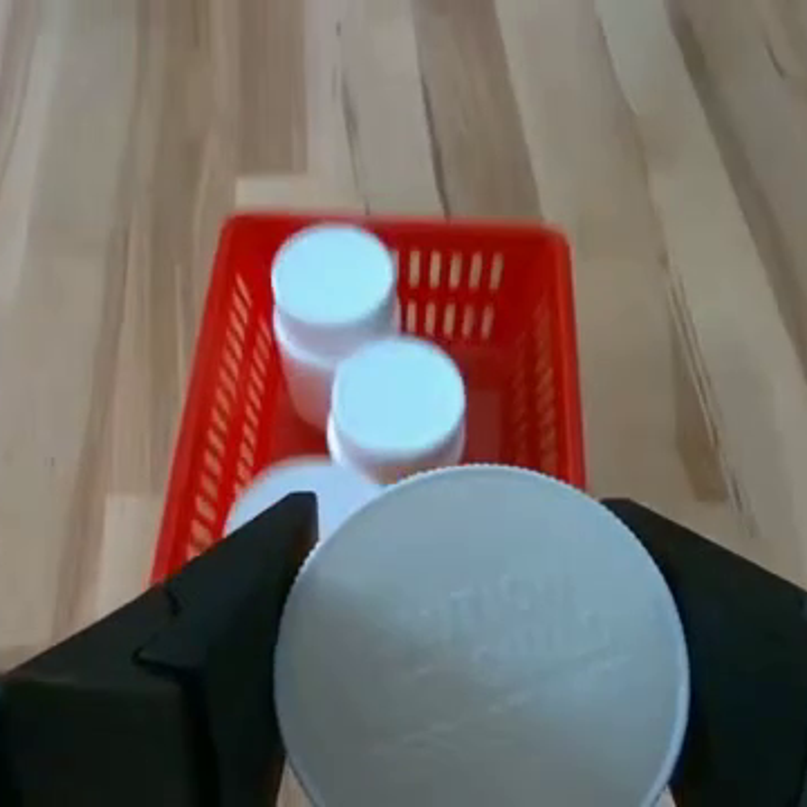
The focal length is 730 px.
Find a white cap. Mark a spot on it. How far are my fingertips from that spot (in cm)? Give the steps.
Where the fingertips would meet: at (468, 537), depth ≈ 11.0 cm
White cap: at (483, 673), depth ≈ 7.4 cm
Ahead = object depth - fingertip depth = 7.4 - 11.0 = -3.6 cm
Right of the fingertips ≈ -0.2 cm
Down from the fingertips ≈ 0.8 cm
Distance = √(ahead² + right² + down²) = √((-3.6)² + (-0.2)² + 0.8²) = 3.7 cm
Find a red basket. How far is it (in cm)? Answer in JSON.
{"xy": [483, 288], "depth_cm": 25.5}
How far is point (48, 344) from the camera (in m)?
0.281
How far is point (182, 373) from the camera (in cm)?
27.6
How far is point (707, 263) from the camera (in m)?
0.302
